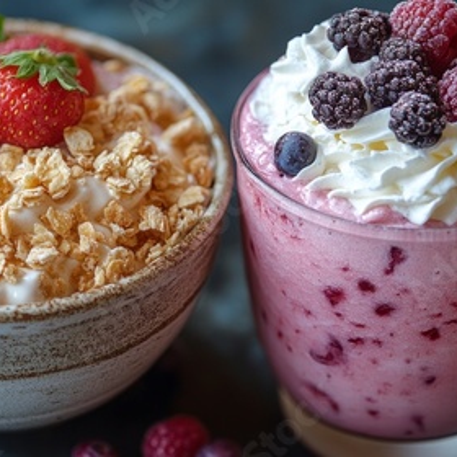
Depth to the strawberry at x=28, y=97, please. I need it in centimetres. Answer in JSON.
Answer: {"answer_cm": 45.5}
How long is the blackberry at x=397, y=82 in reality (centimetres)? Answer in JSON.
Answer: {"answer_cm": 1.8}
